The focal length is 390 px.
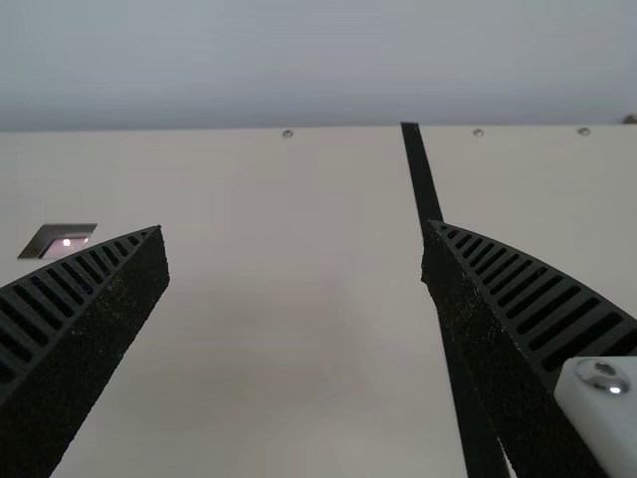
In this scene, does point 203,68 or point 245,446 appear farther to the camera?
point 203,68

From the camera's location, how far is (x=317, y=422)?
27.2 centimetres

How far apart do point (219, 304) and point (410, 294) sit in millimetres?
169

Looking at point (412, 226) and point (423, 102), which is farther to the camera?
point (423, 102)

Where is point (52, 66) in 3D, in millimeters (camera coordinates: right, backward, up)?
(-380, -550, 245)

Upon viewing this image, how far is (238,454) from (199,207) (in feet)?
0.86

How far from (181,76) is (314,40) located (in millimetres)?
196

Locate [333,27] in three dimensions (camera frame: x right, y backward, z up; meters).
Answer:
(0.019, -0.508, 0.276)

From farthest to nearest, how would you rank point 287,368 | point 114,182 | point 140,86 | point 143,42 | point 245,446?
point 140,86, point 143,42, point 114,182, point 287,368, point 245,446

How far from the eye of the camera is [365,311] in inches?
13.19

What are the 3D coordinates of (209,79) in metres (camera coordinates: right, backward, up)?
(-0.157, -0.557, 0.228)

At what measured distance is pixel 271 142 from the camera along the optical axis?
52.5cm

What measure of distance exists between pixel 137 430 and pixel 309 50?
18.92 inches

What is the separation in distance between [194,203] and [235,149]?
0.367 ft

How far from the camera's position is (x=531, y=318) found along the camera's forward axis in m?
0.08

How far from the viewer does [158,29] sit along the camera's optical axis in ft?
1.69

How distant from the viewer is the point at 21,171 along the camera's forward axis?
495mm

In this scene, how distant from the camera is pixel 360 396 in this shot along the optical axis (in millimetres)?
283

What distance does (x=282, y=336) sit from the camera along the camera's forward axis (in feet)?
1.05

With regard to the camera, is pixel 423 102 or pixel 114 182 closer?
pixel 114 182

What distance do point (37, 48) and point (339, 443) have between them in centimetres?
63.1

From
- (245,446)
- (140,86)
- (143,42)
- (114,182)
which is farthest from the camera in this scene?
(140,86)

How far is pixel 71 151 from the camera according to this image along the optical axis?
52.6 centimetres
